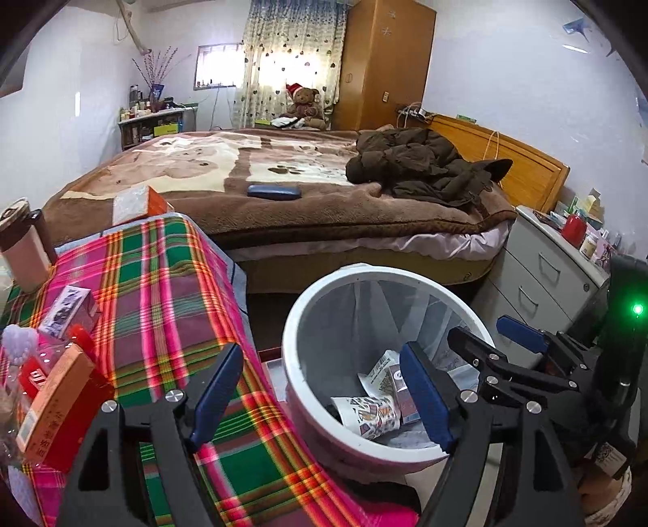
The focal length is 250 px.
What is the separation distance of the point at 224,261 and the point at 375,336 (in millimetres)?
314

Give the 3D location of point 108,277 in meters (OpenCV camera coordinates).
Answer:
(-0.277, -0.004, 0.239)

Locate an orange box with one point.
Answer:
(55, 399)

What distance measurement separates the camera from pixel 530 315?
0.588m

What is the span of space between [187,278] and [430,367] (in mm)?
263

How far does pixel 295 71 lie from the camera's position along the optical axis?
1794mm

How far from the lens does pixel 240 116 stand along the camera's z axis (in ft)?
6.476

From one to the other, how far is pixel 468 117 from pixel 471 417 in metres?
1.751

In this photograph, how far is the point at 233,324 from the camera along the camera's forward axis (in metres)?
0.241

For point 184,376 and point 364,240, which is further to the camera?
point 364,240

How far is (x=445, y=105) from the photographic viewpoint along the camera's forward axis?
4.279 ft

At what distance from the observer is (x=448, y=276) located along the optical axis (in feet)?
2.385

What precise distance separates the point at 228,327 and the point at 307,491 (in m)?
0.162

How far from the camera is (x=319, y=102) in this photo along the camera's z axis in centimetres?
201.1

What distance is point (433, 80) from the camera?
1.343 m

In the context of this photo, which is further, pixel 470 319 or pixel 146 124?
pixel 146 124

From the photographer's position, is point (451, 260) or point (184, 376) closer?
point (184, 376)

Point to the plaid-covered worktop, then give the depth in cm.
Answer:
(170, 292), 23.8 cm

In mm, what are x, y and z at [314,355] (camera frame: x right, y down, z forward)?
(-7, 85, 274)
